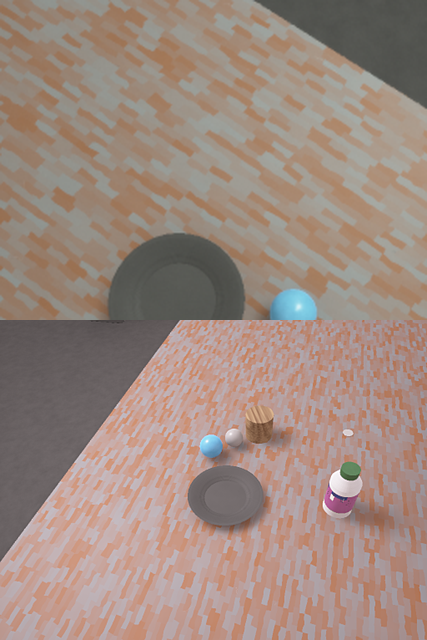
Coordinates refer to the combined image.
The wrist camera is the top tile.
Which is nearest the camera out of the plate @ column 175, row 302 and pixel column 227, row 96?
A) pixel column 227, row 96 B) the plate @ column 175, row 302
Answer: B) the plate @ column 175, row 302
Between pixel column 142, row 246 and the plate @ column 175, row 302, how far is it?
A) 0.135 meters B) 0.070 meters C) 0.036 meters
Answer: B) 0.070 meters
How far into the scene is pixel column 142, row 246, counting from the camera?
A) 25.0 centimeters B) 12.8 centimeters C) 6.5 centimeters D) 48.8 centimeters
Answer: D) 48.8 centimeters
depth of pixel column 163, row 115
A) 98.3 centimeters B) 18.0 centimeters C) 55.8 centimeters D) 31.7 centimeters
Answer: C) 55.8 centimeters
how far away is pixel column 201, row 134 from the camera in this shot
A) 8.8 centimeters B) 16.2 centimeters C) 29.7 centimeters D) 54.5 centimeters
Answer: D) 54.5 centimeters
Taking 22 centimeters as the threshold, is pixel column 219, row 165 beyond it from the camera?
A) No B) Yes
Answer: B) Yes
